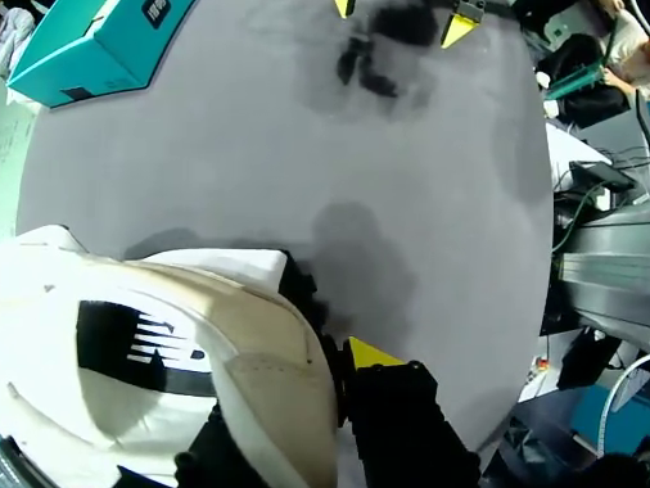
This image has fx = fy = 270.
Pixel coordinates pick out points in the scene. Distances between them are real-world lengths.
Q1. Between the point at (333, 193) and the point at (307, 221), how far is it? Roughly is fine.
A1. It comes to 4 centimeters.

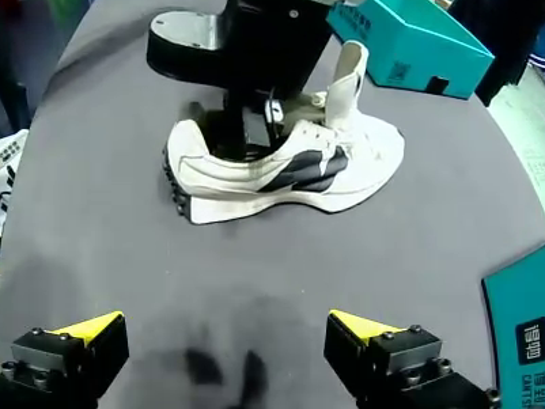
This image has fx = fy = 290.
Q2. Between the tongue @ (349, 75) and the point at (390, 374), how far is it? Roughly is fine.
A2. It comes to 21 centimeters.

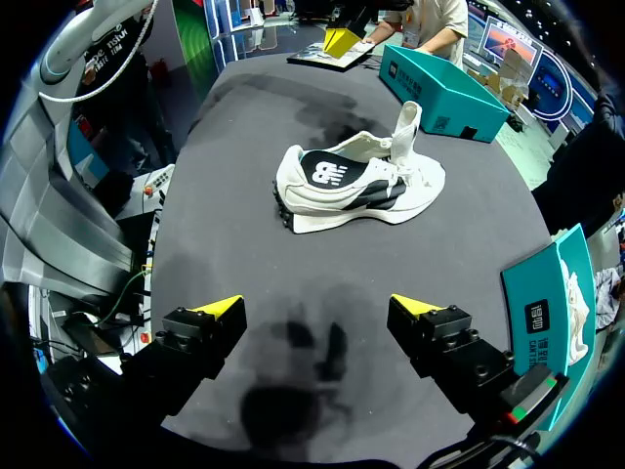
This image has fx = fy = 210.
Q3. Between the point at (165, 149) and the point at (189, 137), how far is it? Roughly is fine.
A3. It comes to 99 centimeters.

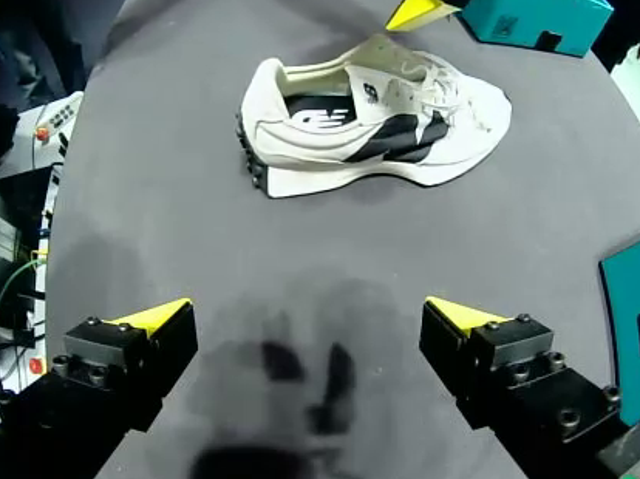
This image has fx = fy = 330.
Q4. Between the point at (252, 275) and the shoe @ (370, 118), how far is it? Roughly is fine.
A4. It comes to 16 centimeters.

